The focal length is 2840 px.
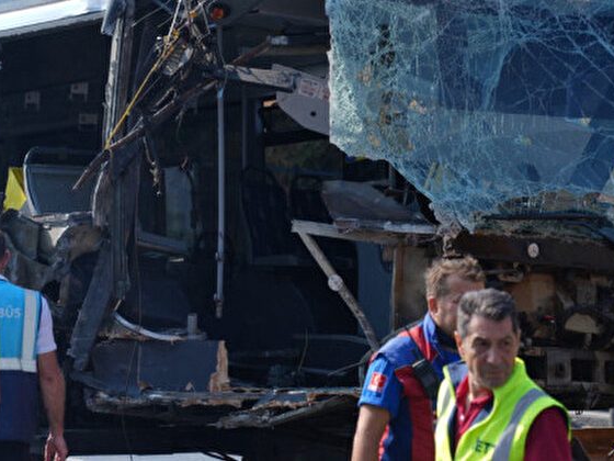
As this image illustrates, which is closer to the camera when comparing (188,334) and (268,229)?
(188,334)

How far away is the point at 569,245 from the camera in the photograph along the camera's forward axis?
50.2 ft

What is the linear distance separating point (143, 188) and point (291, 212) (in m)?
1.22

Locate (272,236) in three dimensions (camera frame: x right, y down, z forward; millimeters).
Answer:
(-226, 39, 18594)

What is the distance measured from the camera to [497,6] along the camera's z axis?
51.0ft

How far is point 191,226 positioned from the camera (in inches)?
738

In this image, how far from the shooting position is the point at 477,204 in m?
14.6

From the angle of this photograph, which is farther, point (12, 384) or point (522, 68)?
point (522, 68)

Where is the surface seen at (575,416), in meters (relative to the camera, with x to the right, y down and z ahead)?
(1.53, 1.06, 16.26)

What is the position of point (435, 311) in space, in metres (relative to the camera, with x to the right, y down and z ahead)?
(0.43, 0.27, 9.53)

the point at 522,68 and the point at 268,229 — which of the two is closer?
the point at 522,68

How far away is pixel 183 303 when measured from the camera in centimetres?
1738

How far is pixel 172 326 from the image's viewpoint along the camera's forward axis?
16580mm

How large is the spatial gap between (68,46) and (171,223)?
135cm

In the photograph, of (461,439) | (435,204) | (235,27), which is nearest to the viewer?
(461,439)

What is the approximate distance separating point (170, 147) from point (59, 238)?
3636mm

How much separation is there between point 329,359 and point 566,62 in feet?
8.74

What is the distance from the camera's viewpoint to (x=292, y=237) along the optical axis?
18.5 metres

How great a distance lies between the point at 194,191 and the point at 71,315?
10.8 feet

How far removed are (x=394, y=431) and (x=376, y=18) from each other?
18.4 feet

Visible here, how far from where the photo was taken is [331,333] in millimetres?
18031

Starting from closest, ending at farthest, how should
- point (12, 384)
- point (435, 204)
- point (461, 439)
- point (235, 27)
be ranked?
point (461, 439) → point (12, 384) → point (435, 204) → point (235, 27)

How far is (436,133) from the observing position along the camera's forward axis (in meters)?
14.8
